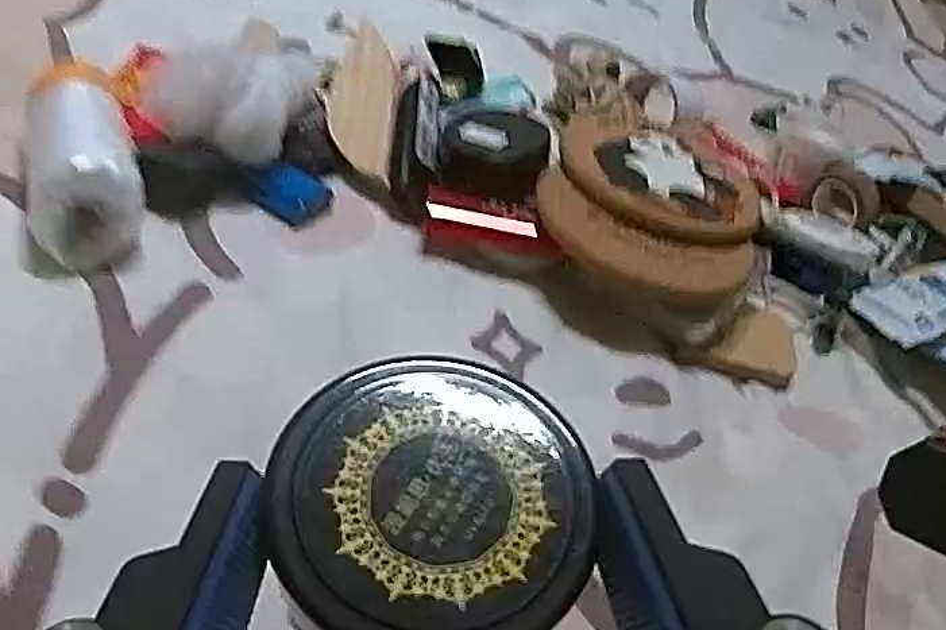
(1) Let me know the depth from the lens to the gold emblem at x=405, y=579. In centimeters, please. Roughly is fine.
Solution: ~10 centimeters
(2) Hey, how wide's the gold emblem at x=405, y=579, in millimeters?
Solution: ~29 millimeters
